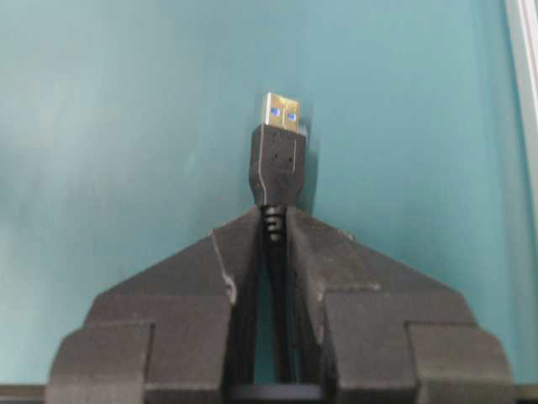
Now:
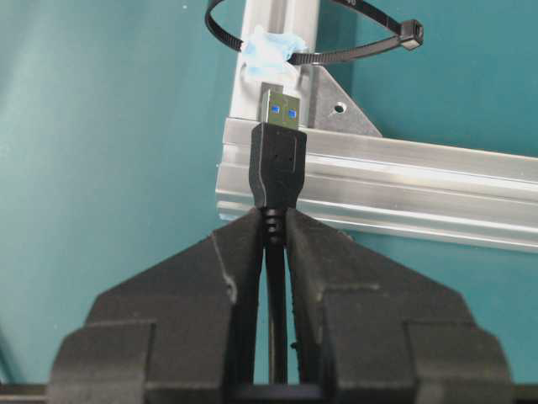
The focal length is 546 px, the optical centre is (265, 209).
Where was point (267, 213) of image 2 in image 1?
moved
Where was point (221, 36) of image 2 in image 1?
out of view
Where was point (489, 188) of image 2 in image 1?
out of view
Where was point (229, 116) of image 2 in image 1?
out of view
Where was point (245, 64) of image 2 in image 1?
out of view
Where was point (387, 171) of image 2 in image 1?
out of view
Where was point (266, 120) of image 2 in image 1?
moved
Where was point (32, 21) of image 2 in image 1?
out of view
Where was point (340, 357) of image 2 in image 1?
on the gripper
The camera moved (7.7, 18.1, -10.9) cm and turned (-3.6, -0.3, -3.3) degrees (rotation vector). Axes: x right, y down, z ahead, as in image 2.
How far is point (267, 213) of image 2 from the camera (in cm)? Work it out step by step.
In image 1: it moved, so can't triangulate
Depth ≈ 16.0 cm
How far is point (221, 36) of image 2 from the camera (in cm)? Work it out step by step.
In image 1: out of view, so can't triangulate
Depth ≈ 19.4 cm
